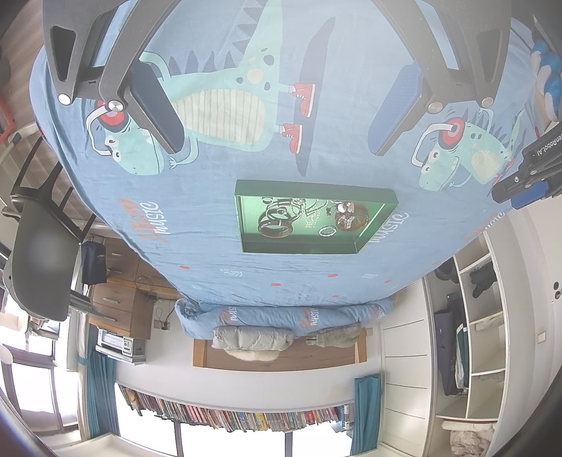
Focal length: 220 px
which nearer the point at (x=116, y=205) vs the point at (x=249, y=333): The point at (x=116, y=205).
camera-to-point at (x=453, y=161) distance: 0.3 m.
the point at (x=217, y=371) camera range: 1.5 m.
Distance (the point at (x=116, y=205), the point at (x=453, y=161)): 0.7 m.
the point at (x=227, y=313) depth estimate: 1.3 m.
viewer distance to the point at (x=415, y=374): 1.1 m.
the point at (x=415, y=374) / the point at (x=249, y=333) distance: 1.4 m.
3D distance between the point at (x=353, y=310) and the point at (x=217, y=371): 1.3 m.
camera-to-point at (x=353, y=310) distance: 1.4 m.
